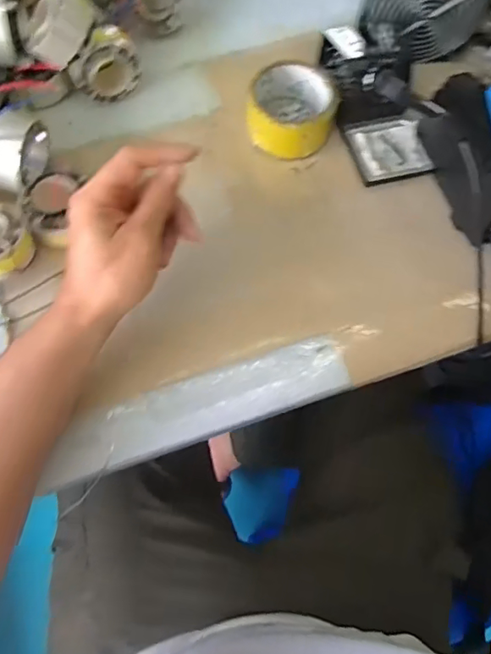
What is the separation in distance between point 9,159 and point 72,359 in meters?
0.203

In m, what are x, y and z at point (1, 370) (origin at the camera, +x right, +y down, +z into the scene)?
(-0.170, 0.030, 0.364)

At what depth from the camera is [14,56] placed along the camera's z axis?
482 mm

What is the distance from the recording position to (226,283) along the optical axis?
18.72 inches

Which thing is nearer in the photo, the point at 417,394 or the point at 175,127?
the point at 175,127

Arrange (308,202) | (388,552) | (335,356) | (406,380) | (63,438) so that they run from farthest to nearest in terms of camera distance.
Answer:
1. (406,380)
2. (388,552)
3. (308,202)
4. (335,356)
5. (63,438)

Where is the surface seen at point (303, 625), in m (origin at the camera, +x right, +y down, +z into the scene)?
(0.054, 0.276, 0.475)

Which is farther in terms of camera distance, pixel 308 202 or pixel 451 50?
pixel 451 50

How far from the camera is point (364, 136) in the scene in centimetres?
51.6

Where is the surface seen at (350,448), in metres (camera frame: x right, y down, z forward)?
(0.125, 0.144, 0.606)

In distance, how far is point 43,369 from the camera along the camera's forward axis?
1.175 feet

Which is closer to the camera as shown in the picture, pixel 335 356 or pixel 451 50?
pixel 335 356

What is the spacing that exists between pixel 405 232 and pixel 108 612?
457mm

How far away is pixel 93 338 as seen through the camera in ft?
1.219

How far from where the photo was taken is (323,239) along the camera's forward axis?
0.490 meters

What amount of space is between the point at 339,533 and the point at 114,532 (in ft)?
0.778

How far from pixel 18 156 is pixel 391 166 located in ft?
1.135

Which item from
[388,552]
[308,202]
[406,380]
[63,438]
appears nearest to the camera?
[63,438]

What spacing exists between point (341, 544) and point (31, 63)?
1.905 feet

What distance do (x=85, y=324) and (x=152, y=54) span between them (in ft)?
1.224

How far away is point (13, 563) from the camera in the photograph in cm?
60.6

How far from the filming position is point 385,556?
0.556 metres

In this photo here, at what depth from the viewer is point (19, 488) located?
0.366 m
